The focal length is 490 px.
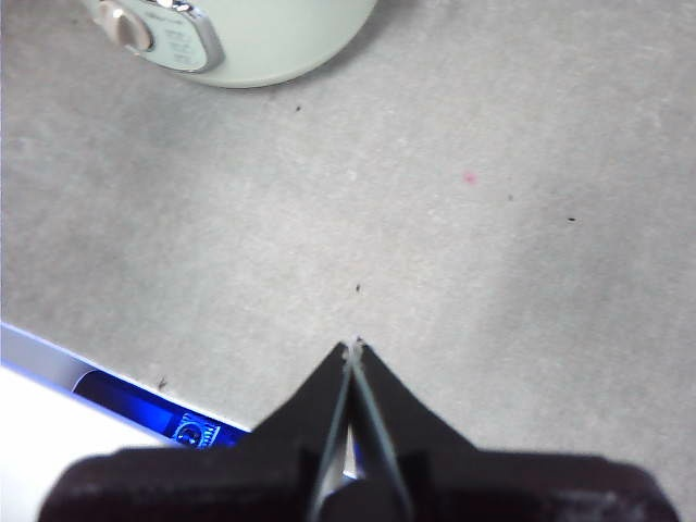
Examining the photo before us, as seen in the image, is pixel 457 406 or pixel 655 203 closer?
pixel 457 406

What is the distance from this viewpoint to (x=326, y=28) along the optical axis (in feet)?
1.23

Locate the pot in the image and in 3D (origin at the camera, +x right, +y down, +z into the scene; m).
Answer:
[251,45], at (-0.075, -0.154, 0.353)

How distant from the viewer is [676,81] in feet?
1.45

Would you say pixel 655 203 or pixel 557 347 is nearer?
pixel 557 347

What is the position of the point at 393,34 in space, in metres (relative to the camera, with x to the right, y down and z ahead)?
(0.033, -0.204, 0.446)

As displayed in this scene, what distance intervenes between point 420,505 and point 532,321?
0.35 metres

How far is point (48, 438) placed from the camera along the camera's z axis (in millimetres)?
359

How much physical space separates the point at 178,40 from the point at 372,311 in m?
0.24

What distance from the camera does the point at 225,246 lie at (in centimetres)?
39.7

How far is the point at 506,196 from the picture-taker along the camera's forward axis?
412mm

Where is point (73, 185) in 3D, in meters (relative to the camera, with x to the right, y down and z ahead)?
(-0.232, -0.061, 0.404)

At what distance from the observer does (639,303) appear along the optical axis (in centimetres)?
39.3

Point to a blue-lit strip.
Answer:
(164,418)

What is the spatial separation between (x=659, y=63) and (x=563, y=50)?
8.8 centimetres

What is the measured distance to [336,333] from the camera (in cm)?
38.3

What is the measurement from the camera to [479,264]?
1.306 ft

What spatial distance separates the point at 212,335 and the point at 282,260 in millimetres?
79

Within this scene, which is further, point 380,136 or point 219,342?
point 380,136
